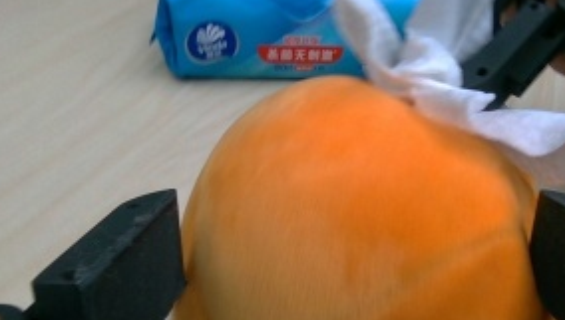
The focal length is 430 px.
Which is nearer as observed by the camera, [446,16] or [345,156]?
[345,156]

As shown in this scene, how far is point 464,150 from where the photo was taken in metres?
0.093

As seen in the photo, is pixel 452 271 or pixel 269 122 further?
pixel 269 122

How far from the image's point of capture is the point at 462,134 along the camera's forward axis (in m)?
0.098

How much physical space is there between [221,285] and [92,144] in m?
0.215

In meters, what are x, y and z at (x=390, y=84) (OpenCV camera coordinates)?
(0.028, -0.020, 0.111)

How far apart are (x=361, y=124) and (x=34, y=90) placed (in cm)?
29.3

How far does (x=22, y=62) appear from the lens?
34.4 cm

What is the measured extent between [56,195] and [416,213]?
21.7cm

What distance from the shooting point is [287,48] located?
1.015 feet

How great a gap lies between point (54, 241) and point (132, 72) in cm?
15.8

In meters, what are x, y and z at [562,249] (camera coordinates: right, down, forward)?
(0.054, 0.017, 0.079)

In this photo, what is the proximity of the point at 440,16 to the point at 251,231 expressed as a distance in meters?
0.084

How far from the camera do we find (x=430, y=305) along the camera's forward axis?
7.8 centimetres

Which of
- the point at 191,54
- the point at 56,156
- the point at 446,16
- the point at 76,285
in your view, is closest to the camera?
the point at 76,285

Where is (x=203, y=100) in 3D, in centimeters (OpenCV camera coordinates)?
(-5.4, -4.1, 31.1)

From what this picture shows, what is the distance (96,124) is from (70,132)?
16 millimetres

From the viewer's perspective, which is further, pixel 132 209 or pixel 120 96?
pixel 120 96

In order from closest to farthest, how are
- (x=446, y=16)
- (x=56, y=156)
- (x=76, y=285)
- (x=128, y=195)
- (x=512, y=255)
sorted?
(x=76, y=285) → (x=512, y=255) → (x=446, y=16) → (x=128, y=195) → (x=56, y=156)

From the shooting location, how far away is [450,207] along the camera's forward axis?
0.275 ft

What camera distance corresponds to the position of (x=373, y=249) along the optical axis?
0.081m

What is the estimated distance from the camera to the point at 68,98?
310 mm

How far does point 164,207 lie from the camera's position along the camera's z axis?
0.286 feet
